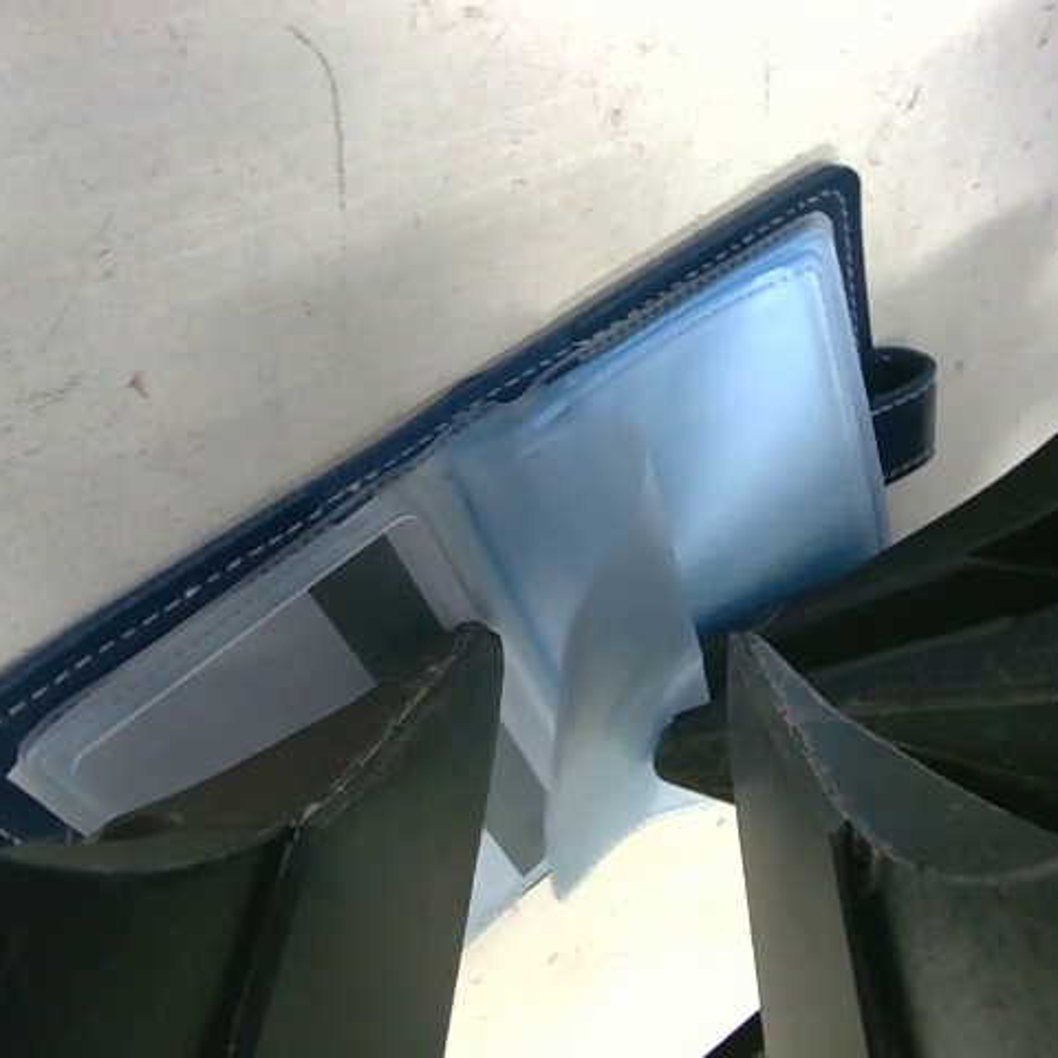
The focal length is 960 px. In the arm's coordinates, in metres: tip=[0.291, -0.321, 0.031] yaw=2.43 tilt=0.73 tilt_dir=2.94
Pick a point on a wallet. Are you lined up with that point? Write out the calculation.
Wallet: at (629, 486)
Going straight down, the gripper lands at: (557, 606)
Error right in the picture: about 0.011 m
Error up in the picture: about 0.020 m
Picture right, in the arm's axes = (cos(yaw), sin(yaw)) = (cos(2.43), sin(2.43)) = (-0.757, 0.653)
Picture up, in the arm's axes = (-sin(yaw), cos(yaw)) = (-0.653, -0.757)
Move = error right * picture right + error up * picture up = 0.011 * (-0.757, 0.653) + 0.020 * (-0.653, -0.757) = (-0.021, -0.008) m
Target = tip + move = (0.291, -0.321) + (-0.021, -0.008) = (0.270, -0.329) m
Distance to move = sqrt((-0.021)^2 + (-0.008)^2) = 0.022 m
Lined up (within 0.02 m)? 0.022 >= 0.02, so no
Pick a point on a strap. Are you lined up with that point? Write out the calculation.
Strap: at (902, 373)
Going straight down, the gripper lands at: (557, 606)
Error right in the picture: about 0.081 m
Error up in the picture: about 0.022 m
Picture right, in the arm's axes = (cos(yaw), sin(yaw)) = (cos(2.43), sin(2.43)) = (-0.757, 0.653)
Picture up, in the arm's axes = (-sin(yaw), cos(yaw)) = (-0.653, -0.757)
Move = error right * picture right + error up * picture up = 0.081 * (-0.757, 0.653) + 0.022 * (-0.653, -0.757) = (-0.076, 0.036) m
Target = tip + move = (0.291, -0.321) + (-0.076, 0.036) = (0.215, -0.285) m
Distance to move = sqrt((-0.076)^2 + 0.036^2) = 0.084 m
Lined up (within 0.02 m)? 0.084 >= 0.02, so no
